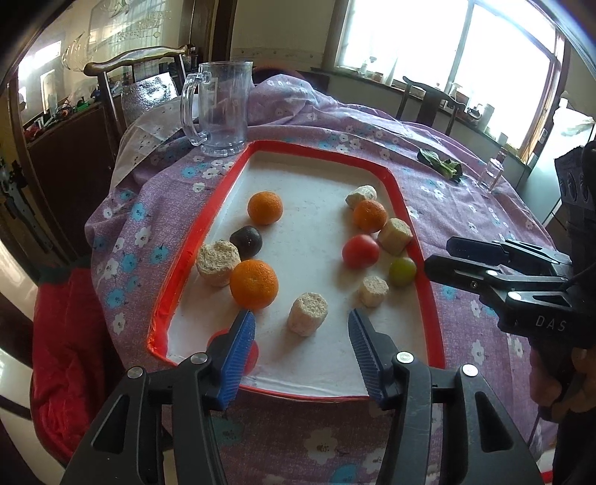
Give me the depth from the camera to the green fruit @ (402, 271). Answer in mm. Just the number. 195
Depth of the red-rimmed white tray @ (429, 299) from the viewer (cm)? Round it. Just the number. 17
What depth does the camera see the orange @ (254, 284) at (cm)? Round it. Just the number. 15
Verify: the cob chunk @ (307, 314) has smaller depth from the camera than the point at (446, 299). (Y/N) Y
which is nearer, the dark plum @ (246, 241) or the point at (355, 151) dark plum @ (246, 241)
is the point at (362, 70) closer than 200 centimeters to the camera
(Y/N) Y
